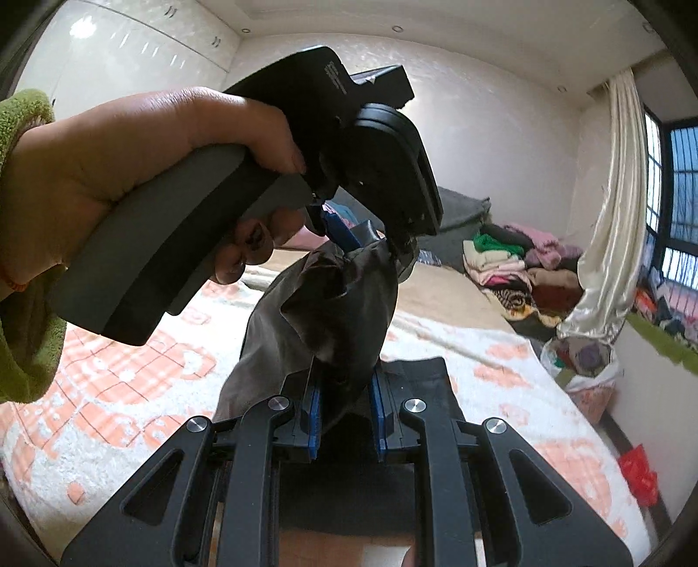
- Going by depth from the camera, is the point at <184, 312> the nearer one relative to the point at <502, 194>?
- Yes.
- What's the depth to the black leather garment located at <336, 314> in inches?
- About 3.6 inches.
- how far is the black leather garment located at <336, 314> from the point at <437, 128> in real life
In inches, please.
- About 99.2 inches.
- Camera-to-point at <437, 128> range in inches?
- About 78.8 inches.
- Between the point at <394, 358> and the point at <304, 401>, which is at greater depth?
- The point at <394, 358>.
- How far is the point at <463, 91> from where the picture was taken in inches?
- About 73.3 inches.
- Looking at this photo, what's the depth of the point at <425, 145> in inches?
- About 81.0 inches.
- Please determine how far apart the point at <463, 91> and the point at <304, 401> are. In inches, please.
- About 111.1 inches.
